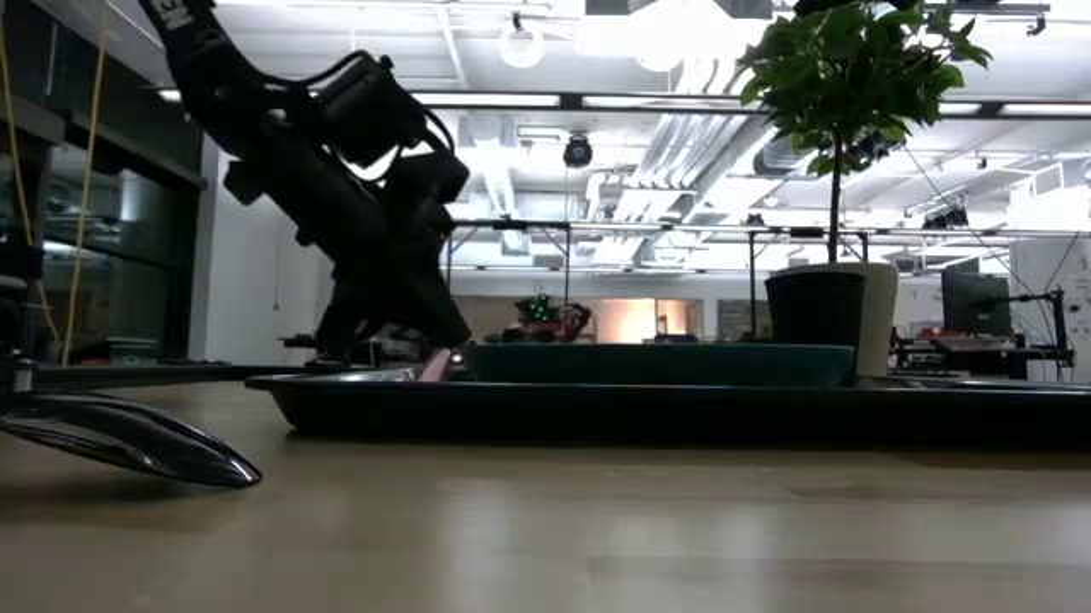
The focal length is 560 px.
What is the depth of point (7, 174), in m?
0.41
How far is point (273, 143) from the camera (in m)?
0.46
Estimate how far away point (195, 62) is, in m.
0.42
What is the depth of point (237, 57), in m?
0.42
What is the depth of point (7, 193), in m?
0.42
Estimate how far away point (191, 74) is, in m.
0.41
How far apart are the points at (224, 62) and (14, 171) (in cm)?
17.7
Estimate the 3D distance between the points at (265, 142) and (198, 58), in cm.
7.2
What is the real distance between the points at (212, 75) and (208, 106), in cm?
2.4
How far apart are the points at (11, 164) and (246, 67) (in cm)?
18.5
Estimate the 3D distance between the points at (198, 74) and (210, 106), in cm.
2.5
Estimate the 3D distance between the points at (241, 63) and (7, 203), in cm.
20.2
